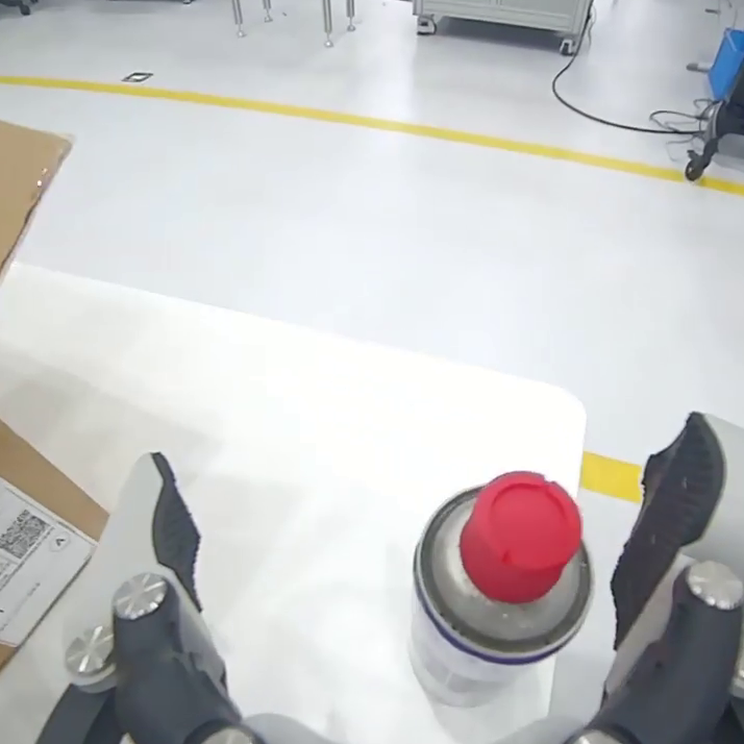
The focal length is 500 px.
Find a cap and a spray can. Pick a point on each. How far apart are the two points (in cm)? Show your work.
Cap: pixel (521, 528), depth ≈ 14.0 cm
Spray can: pixel (503, 578), depth ≈ 14.4 cm
Offset across the image ≈ 1.6 cm
Depth offset = 14.4 - 14.0 = 0.4 cm
Straight-line distance = √(offset across the image² + depth offset²) = √(1.6² + 0.4²) = 1.6 cm
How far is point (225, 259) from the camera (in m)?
1.50
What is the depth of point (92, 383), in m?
0.41
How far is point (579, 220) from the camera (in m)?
1.69
